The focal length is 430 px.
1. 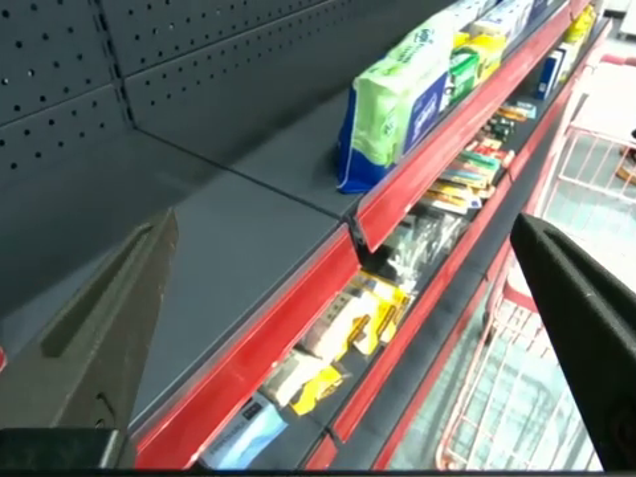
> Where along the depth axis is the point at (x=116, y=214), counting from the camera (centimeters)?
Around 40.2 centimetres.
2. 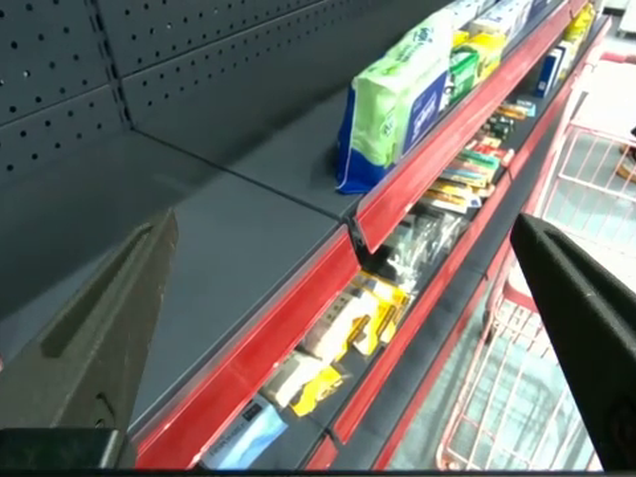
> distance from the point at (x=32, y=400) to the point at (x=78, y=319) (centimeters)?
Around 2.2 centimetres.
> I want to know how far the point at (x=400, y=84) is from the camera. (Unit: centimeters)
Around 34.5 centimetres.
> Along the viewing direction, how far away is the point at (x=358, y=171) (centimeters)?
Around 39.8 centimetres.
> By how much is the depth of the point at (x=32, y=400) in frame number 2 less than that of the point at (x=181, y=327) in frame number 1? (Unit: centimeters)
22.6 centimetres.
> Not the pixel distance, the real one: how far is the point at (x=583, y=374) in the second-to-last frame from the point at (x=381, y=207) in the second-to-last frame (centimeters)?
Around 31.7 centimetres.
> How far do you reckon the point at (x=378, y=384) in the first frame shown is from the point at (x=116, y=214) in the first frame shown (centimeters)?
Around 54.2 centimetres.
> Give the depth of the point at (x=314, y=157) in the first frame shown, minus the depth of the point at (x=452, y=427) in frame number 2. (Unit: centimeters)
-59.1 centimetres.
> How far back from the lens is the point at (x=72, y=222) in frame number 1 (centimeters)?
Around 40.0 centimetres.
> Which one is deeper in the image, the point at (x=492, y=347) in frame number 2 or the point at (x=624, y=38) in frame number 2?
The point at (x=624, y=38) in frame number 2.
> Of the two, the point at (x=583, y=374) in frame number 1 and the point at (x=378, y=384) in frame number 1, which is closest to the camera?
The point at (x=583, y=374) in frame number 1.
